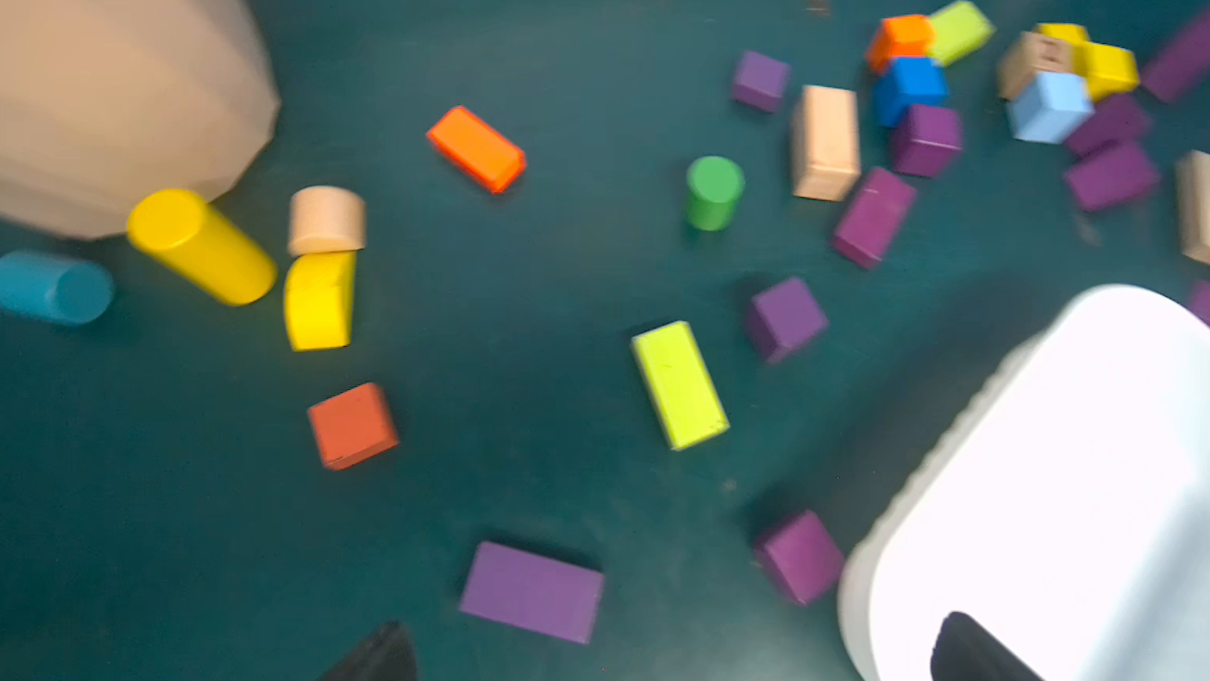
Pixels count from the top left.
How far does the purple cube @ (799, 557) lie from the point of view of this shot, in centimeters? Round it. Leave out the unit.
24
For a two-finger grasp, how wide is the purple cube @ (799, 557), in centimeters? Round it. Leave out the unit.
3
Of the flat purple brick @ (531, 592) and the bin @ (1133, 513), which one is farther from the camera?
bin
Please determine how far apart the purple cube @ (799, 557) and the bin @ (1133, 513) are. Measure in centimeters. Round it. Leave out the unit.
21
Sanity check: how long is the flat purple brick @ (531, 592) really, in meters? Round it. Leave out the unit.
0.06
